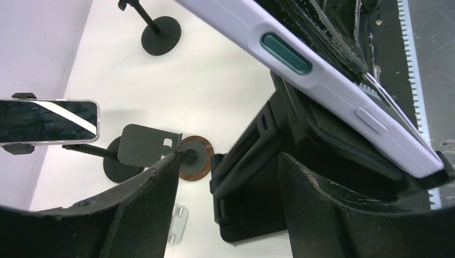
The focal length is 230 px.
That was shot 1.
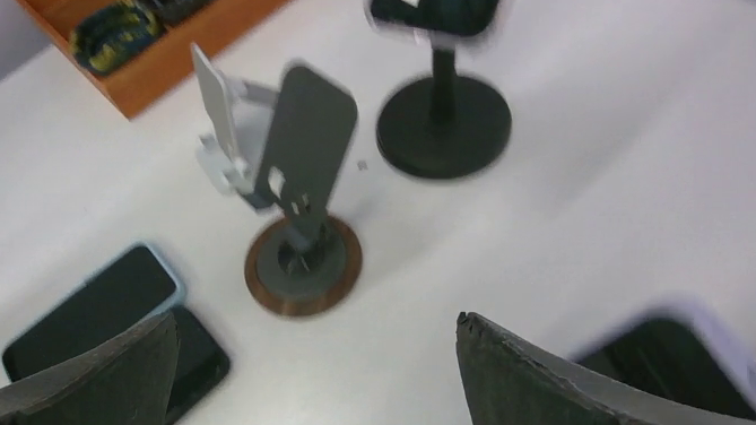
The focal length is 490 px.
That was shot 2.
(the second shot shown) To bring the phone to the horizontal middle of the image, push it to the right.
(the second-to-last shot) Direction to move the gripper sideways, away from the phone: right.
